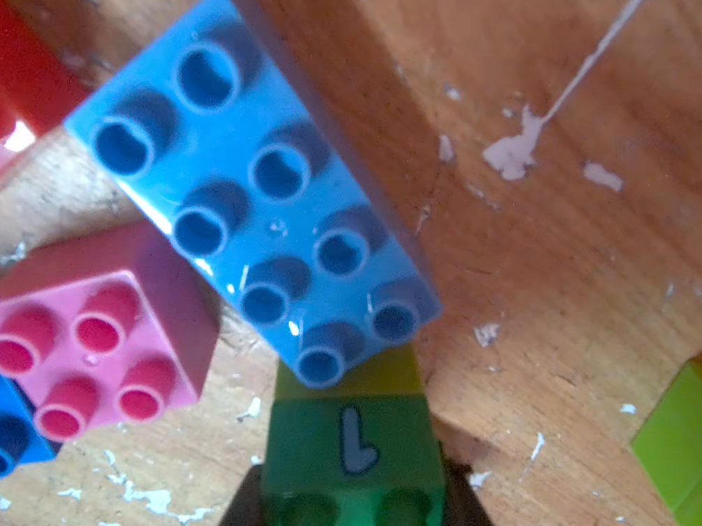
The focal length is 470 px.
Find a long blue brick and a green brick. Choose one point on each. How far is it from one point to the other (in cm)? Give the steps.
Long blue brick: pixel (257, 188), depth ≈ 7.1 cm
Green brick: pixel (355, 444), depth ≈ 8.6 cm
Gap across the image ≈ 4.5 cm
Depth gap = 8.6 − 7.1 = 1.5 cm
Total distance = √(gap across the image² + depth gap²) = √(4.5² + 1.5²) = 4.7 cm
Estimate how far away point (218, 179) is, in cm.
7.5
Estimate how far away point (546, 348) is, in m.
0.118
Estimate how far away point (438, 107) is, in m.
0.091
